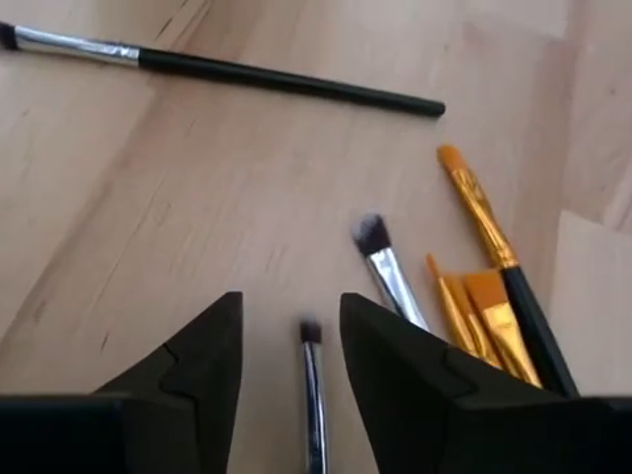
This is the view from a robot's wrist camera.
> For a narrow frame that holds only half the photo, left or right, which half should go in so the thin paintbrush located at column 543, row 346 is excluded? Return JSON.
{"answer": "left"}
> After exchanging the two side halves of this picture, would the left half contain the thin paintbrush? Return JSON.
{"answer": "yes"}
